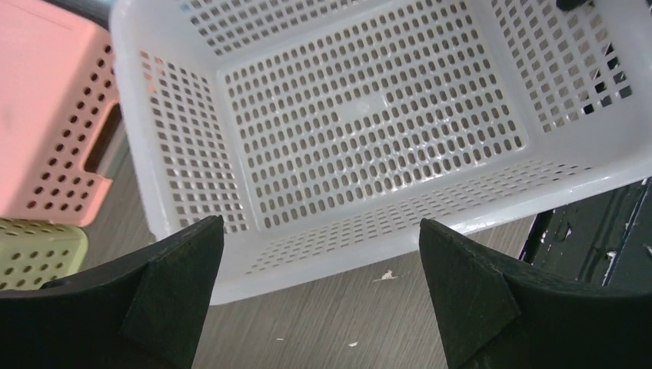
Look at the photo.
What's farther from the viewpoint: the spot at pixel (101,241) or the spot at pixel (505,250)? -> the spot at pixel (101,241)
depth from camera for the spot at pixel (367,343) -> 30.8 centimetres
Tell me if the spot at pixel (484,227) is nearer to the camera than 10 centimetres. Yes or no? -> no
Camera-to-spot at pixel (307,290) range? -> 32.2 centimetres
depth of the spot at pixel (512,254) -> 29.8 centimetres
